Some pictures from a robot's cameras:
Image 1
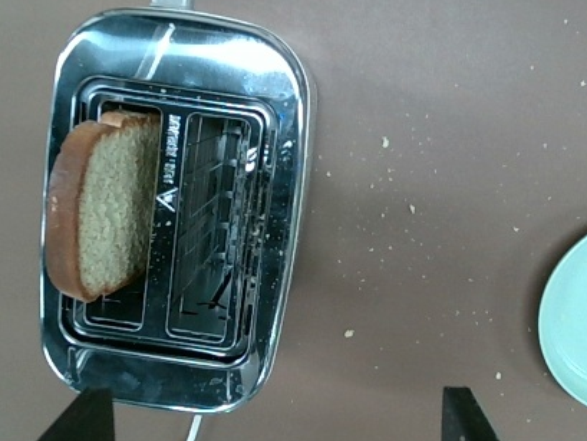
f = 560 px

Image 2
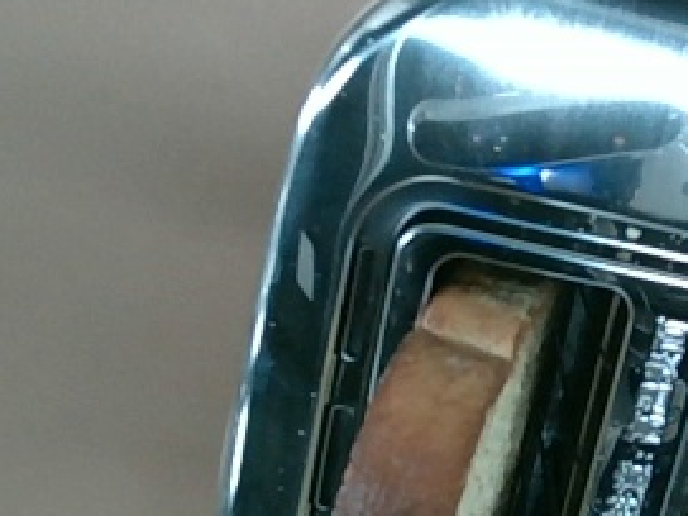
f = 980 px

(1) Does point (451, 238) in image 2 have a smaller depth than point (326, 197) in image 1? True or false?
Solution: true
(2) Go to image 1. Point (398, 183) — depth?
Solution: approx. 19.8 in
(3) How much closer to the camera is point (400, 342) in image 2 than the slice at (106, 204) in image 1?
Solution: 5.9 in
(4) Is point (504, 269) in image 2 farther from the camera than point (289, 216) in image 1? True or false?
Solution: false
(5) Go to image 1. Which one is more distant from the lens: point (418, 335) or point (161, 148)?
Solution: point (418, 335)
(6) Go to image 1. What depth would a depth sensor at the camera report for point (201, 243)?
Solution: approx. 13.9 in
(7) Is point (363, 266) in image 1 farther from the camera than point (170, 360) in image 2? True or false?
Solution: true
